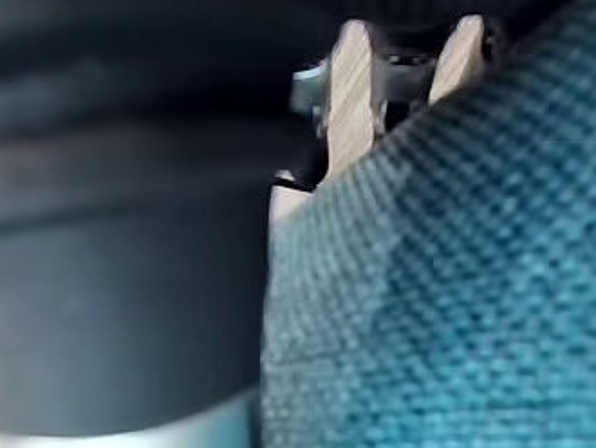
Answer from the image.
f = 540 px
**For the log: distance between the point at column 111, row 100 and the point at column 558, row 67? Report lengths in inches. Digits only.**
2.6

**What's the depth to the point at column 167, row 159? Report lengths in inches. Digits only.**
2.1

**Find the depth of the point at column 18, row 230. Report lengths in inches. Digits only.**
2.1

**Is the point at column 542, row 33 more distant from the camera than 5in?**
No

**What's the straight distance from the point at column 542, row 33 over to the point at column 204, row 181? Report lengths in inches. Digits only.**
2.5

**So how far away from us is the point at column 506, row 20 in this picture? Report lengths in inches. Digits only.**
3.5

